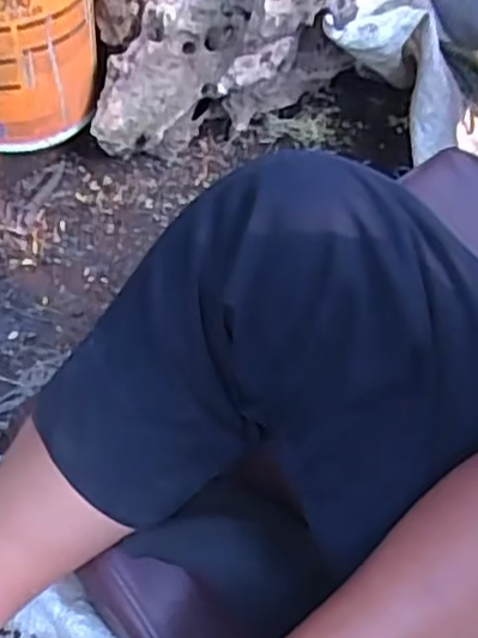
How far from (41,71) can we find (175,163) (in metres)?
0.172

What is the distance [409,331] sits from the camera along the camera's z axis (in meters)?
0.406

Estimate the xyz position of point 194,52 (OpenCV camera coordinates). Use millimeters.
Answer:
(-43, -248, 755)

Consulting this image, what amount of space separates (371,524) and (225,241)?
17.6 centimetres

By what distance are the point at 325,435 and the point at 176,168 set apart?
486 millimetres

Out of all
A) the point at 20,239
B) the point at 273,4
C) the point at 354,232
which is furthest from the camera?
the point at 20,239

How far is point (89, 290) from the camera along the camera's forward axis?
28.82 inches

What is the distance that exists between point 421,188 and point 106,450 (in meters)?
0.375

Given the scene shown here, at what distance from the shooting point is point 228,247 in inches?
16.46

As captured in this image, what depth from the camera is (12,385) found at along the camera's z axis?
0.669 m

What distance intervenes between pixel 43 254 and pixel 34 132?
11.6 centimetres

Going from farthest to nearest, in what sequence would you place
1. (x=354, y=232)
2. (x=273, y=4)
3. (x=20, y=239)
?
(x=20, y=239), (x=273, y=4), (x=354, y=232)

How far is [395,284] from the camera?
0.410m

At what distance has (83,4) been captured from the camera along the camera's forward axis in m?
0.717

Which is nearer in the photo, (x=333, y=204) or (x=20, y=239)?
(x=333, y=204)

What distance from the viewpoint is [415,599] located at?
0.369 m

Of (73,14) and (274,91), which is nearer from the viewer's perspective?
(73,14)

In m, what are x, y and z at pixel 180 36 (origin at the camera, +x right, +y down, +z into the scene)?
(-0.056, -0.258, 0.742)

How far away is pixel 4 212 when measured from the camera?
79.1cm

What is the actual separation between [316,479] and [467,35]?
65.0cm

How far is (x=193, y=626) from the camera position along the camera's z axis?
1.700 feet

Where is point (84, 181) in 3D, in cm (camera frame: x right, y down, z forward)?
(-16.2, -14.0, 80.8)

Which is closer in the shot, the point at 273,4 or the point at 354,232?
the point at 354,232
